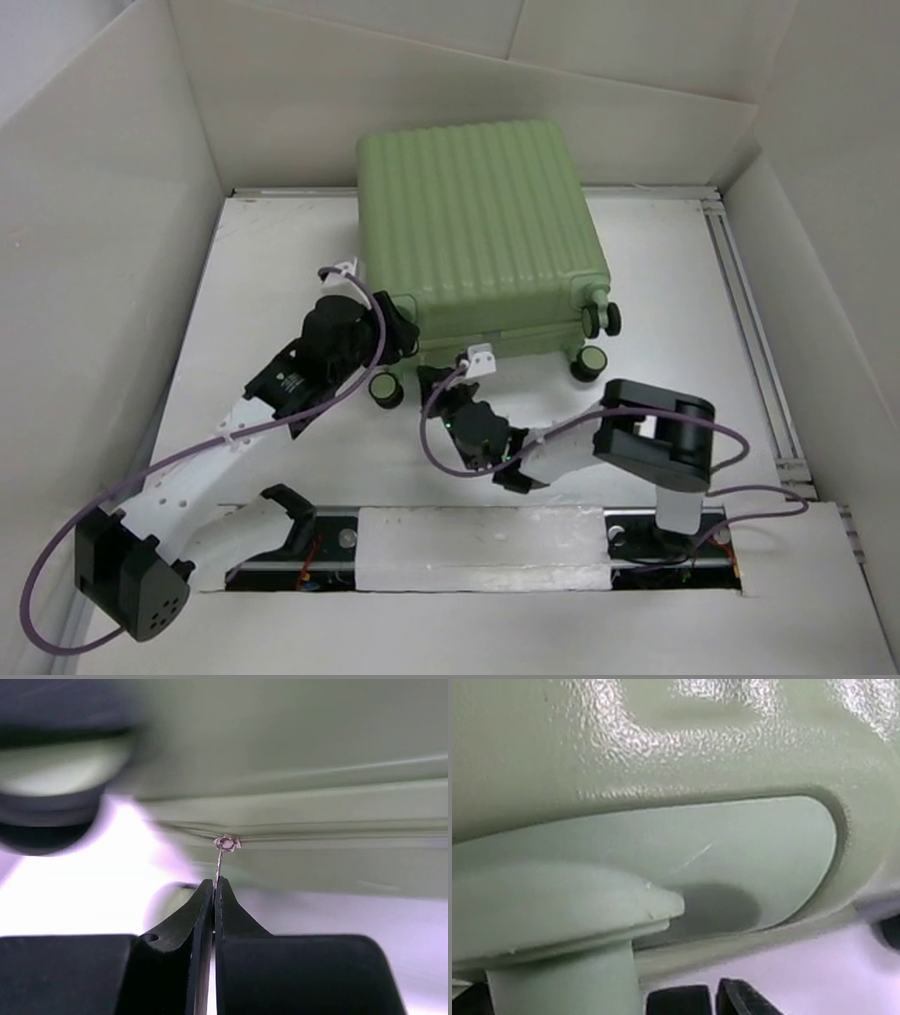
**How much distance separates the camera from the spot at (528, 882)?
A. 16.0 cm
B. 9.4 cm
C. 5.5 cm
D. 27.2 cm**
B

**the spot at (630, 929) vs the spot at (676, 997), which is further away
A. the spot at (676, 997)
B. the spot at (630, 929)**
A

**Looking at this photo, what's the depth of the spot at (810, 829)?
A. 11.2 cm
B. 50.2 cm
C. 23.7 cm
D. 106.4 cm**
A

